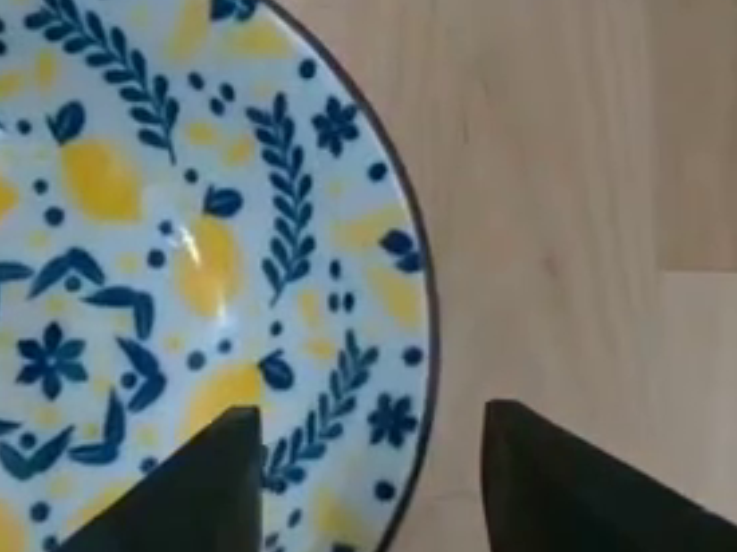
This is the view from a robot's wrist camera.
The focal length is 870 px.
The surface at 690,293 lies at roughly 19 cm from the camera.
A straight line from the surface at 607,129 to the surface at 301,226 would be 9 cm long.
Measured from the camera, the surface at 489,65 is 19 cm away.
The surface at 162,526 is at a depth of 7 cm.
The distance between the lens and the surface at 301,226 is 14 cm.
